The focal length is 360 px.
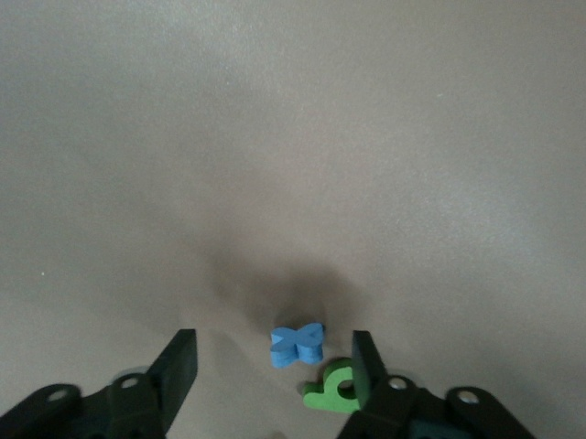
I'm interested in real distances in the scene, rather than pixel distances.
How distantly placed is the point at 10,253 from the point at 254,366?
0.125 m

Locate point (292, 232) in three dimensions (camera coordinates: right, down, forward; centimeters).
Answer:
(-0.2, 0.4, 16.0)

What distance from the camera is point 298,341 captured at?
0.481ft

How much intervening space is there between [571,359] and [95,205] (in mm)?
234

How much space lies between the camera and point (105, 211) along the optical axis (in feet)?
0.524

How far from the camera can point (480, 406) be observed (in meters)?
0.098

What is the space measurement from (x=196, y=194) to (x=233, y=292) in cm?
4.8

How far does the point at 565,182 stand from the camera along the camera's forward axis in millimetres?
155

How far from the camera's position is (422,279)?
0.162 metres

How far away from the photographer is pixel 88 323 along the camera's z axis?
16.8cm

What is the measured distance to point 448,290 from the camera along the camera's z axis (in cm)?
16.3

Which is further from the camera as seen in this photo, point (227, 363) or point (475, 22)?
point (227, 363)

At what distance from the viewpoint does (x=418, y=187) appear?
0.511 feet

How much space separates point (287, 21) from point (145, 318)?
14.8 centimetres

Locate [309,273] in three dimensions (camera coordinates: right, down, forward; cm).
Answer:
(0.6, 2.3, 16.3)
